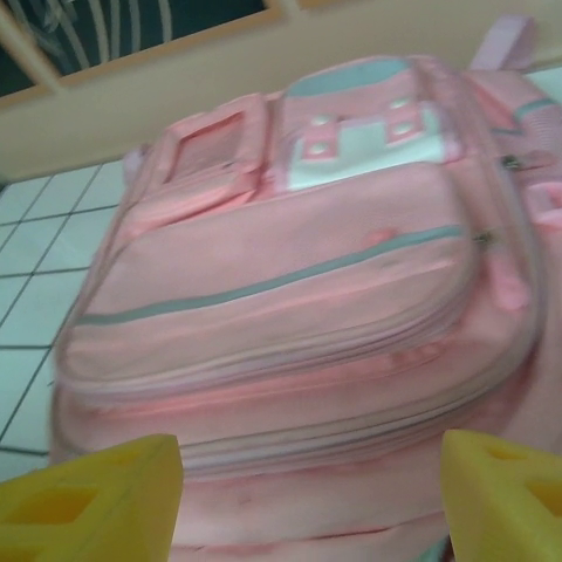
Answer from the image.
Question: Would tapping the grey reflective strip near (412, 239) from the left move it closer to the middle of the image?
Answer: No.

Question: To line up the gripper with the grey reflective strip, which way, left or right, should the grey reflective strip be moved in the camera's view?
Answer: Left.

